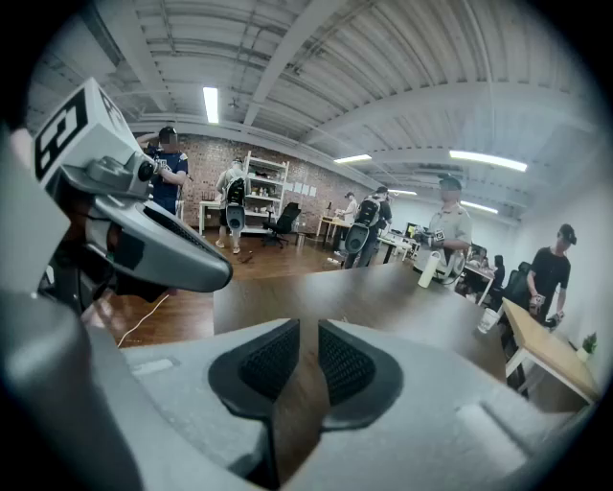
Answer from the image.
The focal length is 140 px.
distance from camera to the spot at pixel x=265, y=131?
(a) 2.9 metres (b) 1.5 metres
a

If I'm looking through this camera, how far away is the spot at pixel x=354, y=273?
(a) 0.7 metres (b) 0.4 metres
a

Depth to the spot at pixel x=341, y=133, please.
(a) 3.1 metres (b) 7.5 metres (c) 11.6 metres (d) 4.8 metres
a

Does the spot at pixel x=238, y=270 appear closer to the camera than the spot at pixel x=351, y=269 in this picture?
(a) No (b) Yes
a

Estimate depth: the spot at pixel x=294, y=211.
(a) 0.4 metres (b) 3.4 metres (c) 0.9 metres (d) 1.7 metres
b

Is the spot at pixel x=257, y=137 more distant from the camera than 8 metres?
(a) Yes (b) No
b

